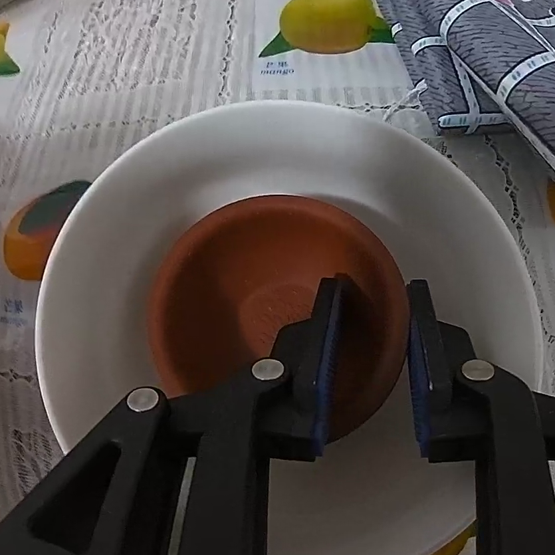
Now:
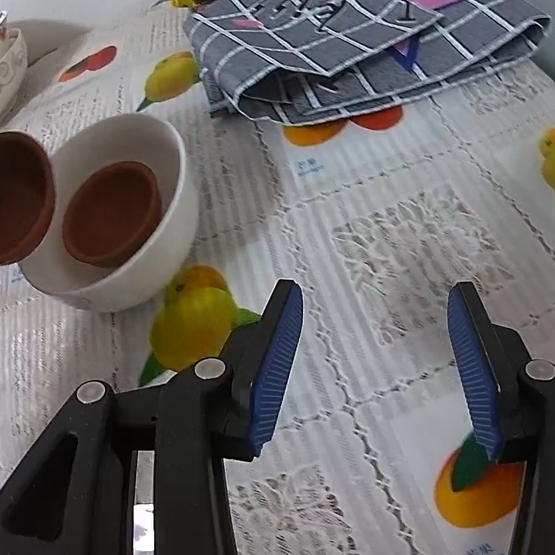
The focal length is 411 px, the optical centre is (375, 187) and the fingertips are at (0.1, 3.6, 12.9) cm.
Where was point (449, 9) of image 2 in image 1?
out of view
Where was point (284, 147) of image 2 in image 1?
[546, 227]
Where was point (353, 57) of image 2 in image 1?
out of view
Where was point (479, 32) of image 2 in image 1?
out of view
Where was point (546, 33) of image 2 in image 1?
out of view
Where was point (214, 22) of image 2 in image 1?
out of view
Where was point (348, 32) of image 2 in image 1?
out of view
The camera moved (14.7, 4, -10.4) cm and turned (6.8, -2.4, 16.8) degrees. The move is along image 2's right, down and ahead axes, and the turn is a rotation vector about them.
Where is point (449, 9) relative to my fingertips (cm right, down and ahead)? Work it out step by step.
Same point in image 1: out of view, so can't triangulate
Depth by eye ≈ 30.9 cm
Right of the camera ≈ 6.0 cm
Down from the camera ≈ -14.6 cm
From the fingertips = (right, down, depth) - fingertips = (6.0, -14.6, 30.9) - (0.1, 3.6, 12.9) = (5.9, -18.2, 18.0) cm
Between the fingers? no
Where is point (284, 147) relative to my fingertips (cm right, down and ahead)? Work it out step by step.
Same point in image 1: (546, 227)
Lens distortion: large, but it mostly cancels out here
Without the rotation = (546, 227) rotated by (-6.8, 2.4, -16.8) degrees = (580, 222)
Parallax in x = 580 - 284 = 296 px
Pixels from centre = 580 - 375 = 205 px
Depth = (focal length × move right - pixels from centre × move ahead) / parallax = (411 × 14.7 - 205 × (-10.4)) / 296 = (6041.7 - (-2132)) / 296 = 8173.7 / 296 = 27.6 cm
Right of the camera ≈ -6.3 cm
Down from the camera ≈ -2.8 cm
From the fingertips = (right, down, depth) - fingertips = (-6.3, -2.8, 27.6) - (0.1, 3.6, 12.9) = (-6.4, -6.4, 14.7) cm
Between the fingers? no
